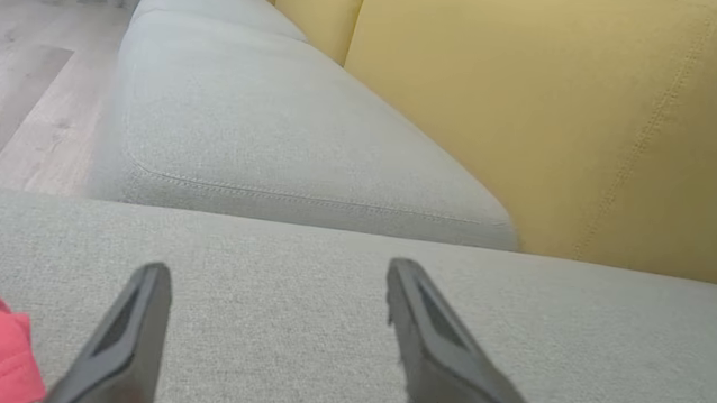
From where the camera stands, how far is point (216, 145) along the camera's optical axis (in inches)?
25.09

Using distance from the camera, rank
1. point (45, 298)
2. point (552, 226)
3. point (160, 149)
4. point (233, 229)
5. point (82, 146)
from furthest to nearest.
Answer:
point (82, 146) > point (552, 226) > point (160, 149) > point (233, 229) > point (45, 298)

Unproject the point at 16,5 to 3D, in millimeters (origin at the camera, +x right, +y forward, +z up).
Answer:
(-1706, 2565, 998)

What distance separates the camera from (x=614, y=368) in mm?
387

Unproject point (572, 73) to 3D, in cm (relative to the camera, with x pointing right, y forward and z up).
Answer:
(28.8, 80.9, 17.4)

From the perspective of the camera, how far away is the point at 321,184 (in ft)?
2.15

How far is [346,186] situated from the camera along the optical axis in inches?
26.35

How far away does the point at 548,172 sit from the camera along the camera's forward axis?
805 mm

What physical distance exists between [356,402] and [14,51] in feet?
7.05

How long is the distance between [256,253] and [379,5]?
1232mm

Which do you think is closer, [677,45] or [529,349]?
[529,349]

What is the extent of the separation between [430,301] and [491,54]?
37.54 inches

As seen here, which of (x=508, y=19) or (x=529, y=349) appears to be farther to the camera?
(x=508, y=19)

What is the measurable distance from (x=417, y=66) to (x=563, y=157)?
0.52m

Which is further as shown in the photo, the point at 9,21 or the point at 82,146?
the point at 9,21

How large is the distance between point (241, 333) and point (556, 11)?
2.515 ft

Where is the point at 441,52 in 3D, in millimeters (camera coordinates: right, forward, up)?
(159, 1147, 297)

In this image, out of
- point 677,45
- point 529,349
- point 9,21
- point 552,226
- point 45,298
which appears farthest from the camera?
point 9,21

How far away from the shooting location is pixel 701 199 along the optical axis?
2.475 ft

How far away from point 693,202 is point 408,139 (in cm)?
38.5

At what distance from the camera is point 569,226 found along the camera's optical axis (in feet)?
2.54

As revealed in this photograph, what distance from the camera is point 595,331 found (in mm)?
433

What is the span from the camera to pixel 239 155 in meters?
0.64
